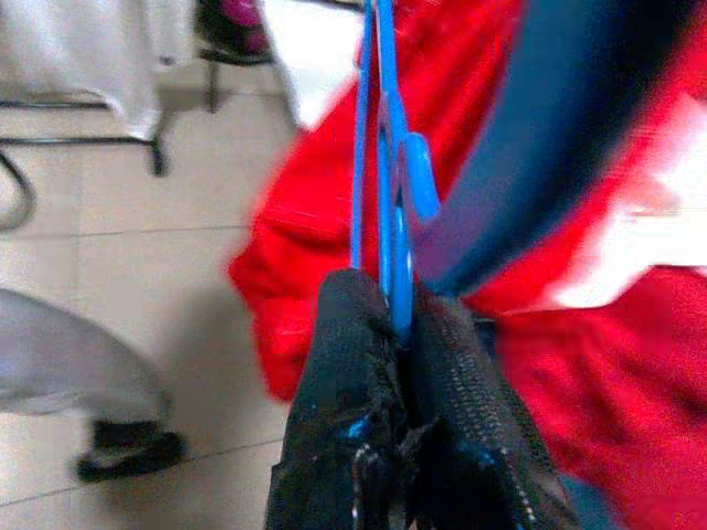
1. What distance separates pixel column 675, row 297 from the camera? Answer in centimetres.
23.9 centimetres.
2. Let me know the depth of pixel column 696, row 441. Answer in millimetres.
213 millimetres.
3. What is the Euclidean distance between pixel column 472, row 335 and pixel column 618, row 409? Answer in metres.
0.206 metres.
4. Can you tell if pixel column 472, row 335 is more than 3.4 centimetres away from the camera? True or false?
True.
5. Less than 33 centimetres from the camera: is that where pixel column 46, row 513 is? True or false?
False.
